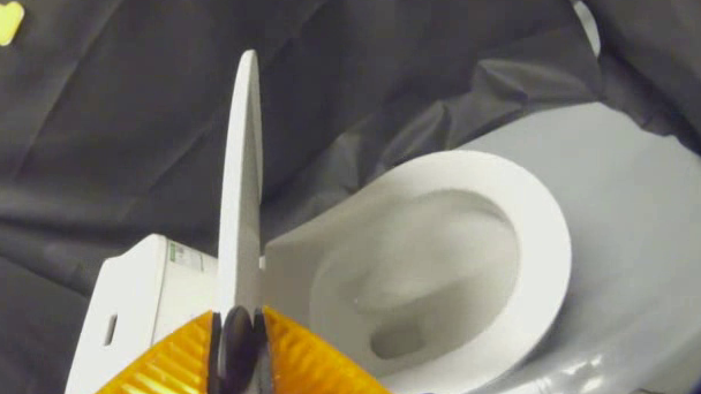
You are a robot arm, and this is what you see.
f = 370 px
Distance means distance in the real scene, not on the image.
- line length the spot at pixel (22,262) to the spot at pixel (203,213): 782 mm
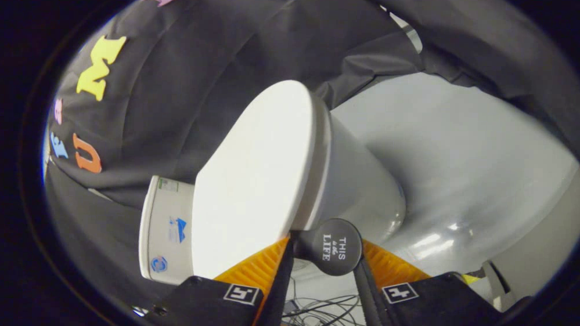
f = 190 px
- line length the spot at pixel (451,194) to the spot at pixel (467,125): 234 mm
